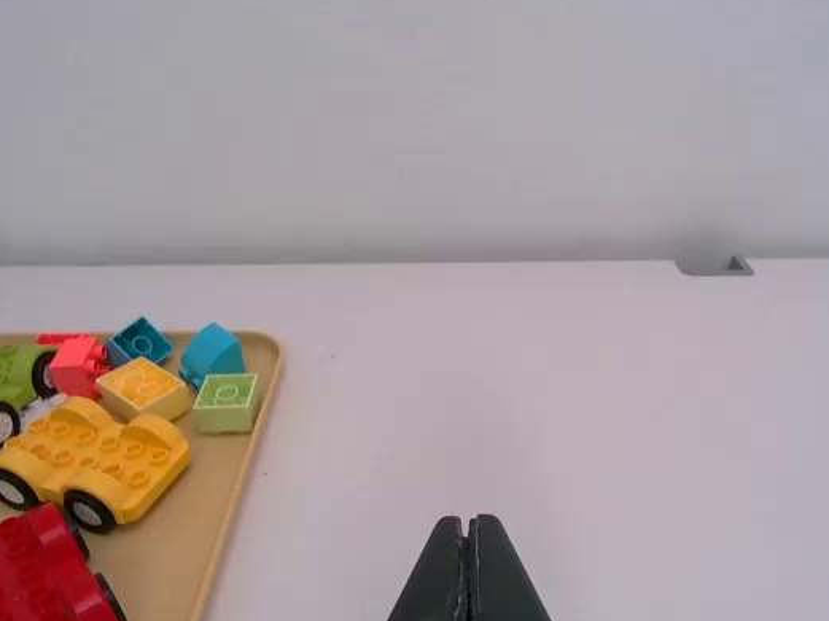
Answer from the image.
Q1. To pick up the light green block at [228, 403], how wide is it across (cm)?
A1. 3.8

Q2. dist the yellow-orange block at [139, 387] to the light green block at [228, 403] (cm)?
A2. 5.8

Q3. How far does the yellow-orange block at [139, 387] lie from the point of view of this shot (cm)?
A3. 37.7

